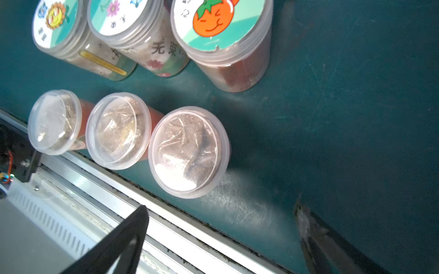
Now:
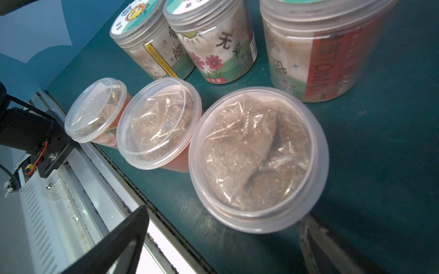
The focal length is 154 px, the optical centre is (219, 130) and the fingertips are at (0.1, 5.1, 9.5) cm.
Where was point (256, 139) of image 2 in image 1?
[189, 146]
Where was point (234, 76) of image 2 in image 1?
[177, 70]
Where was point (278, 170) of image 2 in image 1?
[203, 163]
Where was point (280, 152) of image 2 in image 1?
[205, 153]
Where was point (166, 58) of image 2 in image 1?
[107, 59]
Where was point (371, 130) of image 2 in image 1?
[269, 111]
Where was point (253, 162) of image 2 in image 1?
[188, 162]
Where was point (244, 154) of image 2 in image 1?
[182, 156]
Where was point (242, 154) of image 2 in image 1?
[181, 156]
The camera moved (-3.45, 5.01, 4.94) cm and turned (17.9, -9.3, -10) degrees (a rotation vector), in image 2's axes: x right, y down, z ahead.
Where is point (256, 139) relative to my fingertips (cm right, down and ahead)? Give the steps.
In image 1: (189, 146)
Lens distortion: small
With the camera's turn undone = (189, 146) rotated by (-17.9, 9.3, 10) degrees = (206, 193)
Parallax in y = 193 - 139 = 54 px
Pixels from centre = 193 - 130 = 63 px
Depth = (focal length * move down - pixels from centre * move ahead) / parallax = (154 * 5.01 - 63 * 4.94) / 54 = (771.54 - 311.22) / 54 = 460.32 / 54 = 8.5 cm
Right of the camera = (x - centre x) * depth / focal length = (256 - 219) * 8.5 / 154 = 2.0 cm
Down from the camera = (y - centre y) * depth / focal length = (139 - 130) * 8.5 / 154 = 0.5 cm
Offset = (right, down, depth) - fingertips = (2.0, 0.5, 8.5) - (0.1, 5.1, 9.5) = (1.9, -4.6, -1.0) cm
Between the fingers? no
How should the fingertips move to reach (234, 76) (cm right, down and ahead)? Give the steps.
In image 1: (177, 70)
Lens distortion: small
With the camera's turn undone = (177, 70) rotated by (-17.9, 9.3, 10) degrees = (211, 118)
Parallax in y = 118 - 76 = 42 px
Pixels from centre = 118 - 130 = -12 px
Depth = (focal length * move down - pixels from centre * move ahead) / parallax = (154 * 5.01 - (-12) * 4.94) / 42 = (771.54 - (-59.28)) / 42 = 830.82 / 42 = 19.8 cm
Right of the camera: about 1.9 cm
Down from the camera: about -6.4 cm
Offset = (right, down, depth) - fingertips = (1.9, -6.4, 19.8) - (0.1, 5.1, 9.5) = (1.8, -11.5, 10.3) cm
Between the fingers? no
